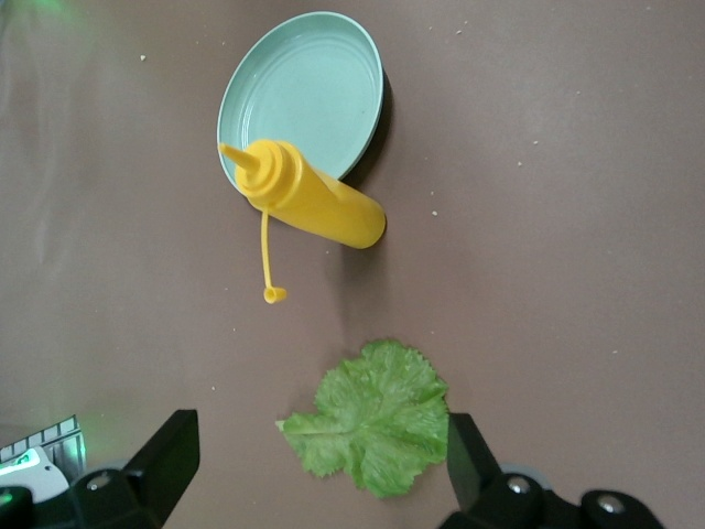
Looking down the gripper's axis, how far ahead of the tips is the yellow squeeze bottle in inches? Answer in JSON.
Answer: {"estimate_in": 4.2}
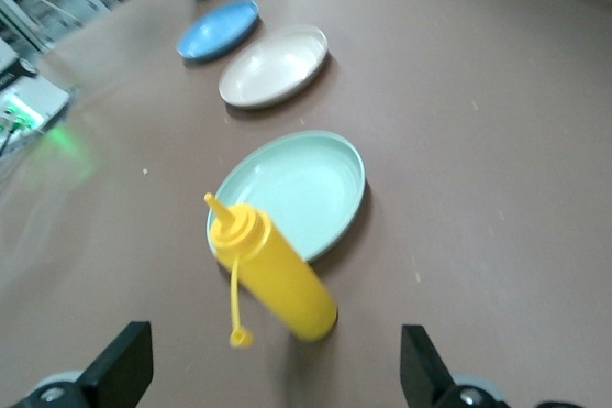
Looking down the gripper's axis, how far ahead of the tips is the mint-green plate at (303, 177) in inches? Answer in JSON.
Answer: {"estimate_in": 14.3}
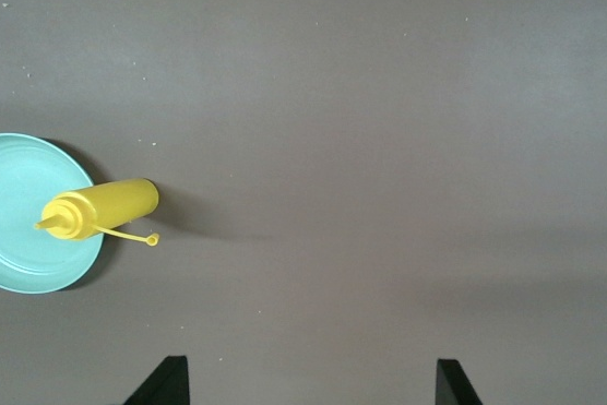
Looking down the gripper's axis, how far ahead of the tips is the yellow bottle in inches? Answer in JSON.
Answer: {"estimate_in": 8.9}
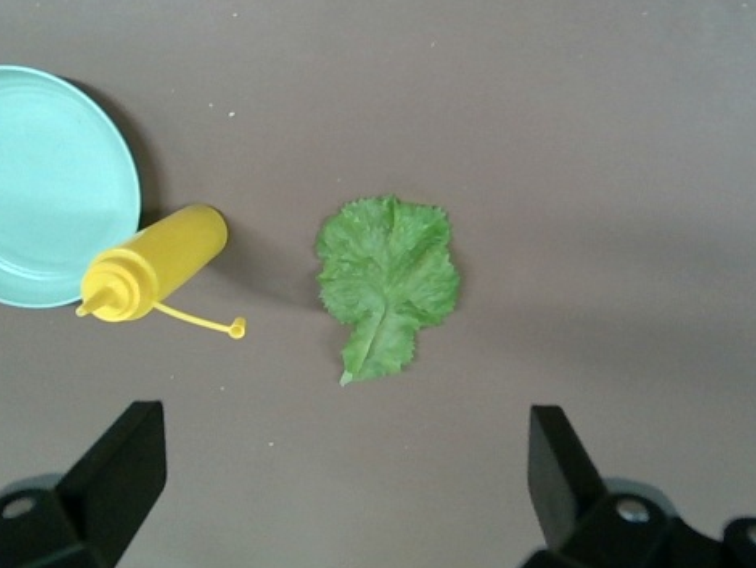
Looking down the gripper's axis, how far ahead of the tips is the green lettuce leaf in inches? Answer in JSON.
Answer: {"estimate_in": 13.4}
